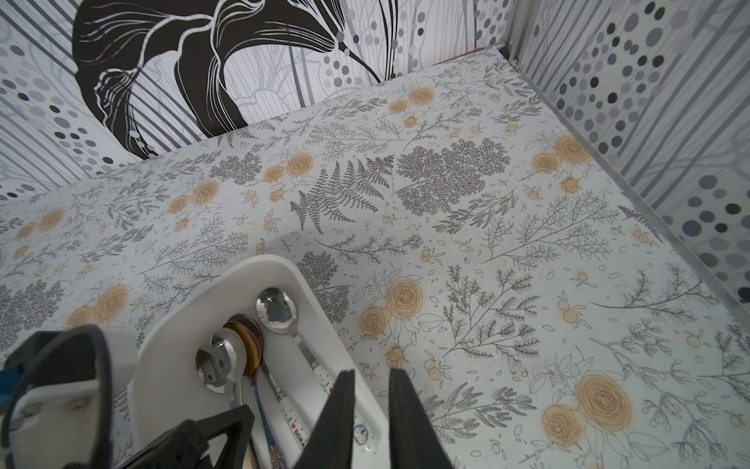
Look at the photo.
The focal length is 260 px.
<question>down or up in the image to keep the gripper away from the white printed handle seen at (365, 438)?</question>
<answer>Up</answer>
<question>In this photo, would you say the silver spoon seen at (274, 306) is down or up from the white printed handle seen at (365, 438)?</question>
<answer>Up</answer>
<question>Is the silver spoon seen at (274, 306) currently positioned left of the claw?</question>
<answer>Yes</answer>
